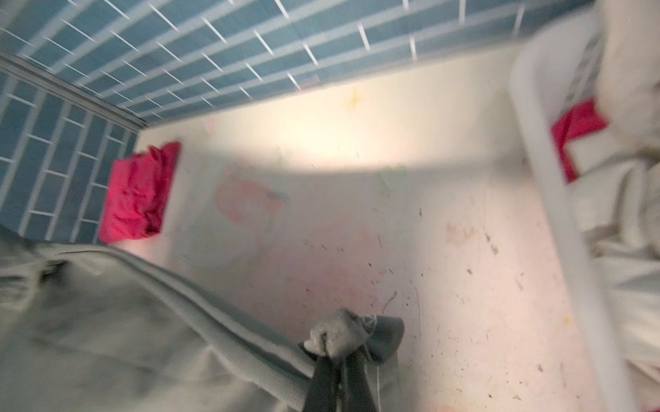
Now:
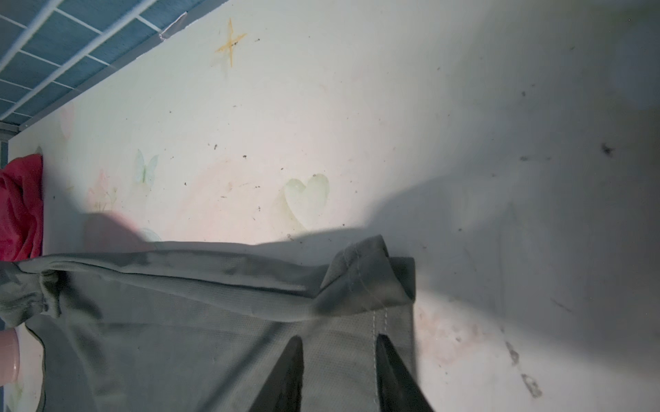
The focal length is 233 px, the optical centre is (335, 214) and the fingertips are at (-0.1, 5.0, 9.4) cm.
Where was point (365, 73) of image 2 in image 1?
[430, 123]
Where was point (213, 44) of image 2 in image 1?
[342, 99]
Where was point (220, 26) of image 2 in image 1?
[348, 91]
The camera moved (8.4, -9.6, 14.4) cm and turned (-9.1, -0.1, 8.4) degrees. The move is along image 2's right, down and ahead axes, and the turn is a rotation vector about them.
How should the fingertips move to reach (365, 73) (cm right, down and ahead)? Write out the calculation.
Same point in image 1: (430, 123)
Lens distortion: small
With the camera's turn undone = (430, 123) rotated by (9.1, 0.1, -8.4) degrees = (420, 63)
Shift in x = 420 - 365 = 55 px
Pixels from centre = 420 - 335 = 85 px
Depth = (focal length * move right - pixels from centre * move ahead) / shift = (233 * 8.4 - 85 * 14.4) / 55 = (1957.2 - 1224) / 55 = 733.2 / 55 = 13.3 cm
Right of the camera: about 1.8 cm
Down from the camera: about -7.6 cm
From the fingertips = (right, down, depth) - fingertips = (1.8, -7.6, 13.3) - (-0.1, 5.0, 9.4) = (1.9, -12.6, 3.9) cm
If I closed now, would that point be between the fingertips? no
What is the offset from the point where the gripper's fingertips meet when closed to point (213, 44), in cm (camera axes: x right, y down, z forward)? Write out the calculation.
Same point in image 1: (342, 99)
Lens distortion: small
With the camera's turn undone = (342, 99) rotated by (9.1, 0.1, -8.4) degrees = (322, 49)
Shift in x = 322 - 213 = 109 px
Pixels from centre = 322 - 335 = -13 px
Depth = (focal length * move right - pixels from centre * move ahead) / shift = (233 * 8.4 - (-13) * 14.4) / 109 = (1957.2 - (-187.2)) / 109 = 2144.4 / 109 = 19.7 cm
Right of the camera: about -10.4 cm
Down from the camera: about -13.5 cm
From the fingertips = (right, down, depth) - fingertips = (-10.4, -13.5, 19.7) - (-0.1, 5.0, 9.4) = (-10.3, -18.5, 10.3) cm
If I closed now, would that point be between the fingertips? no
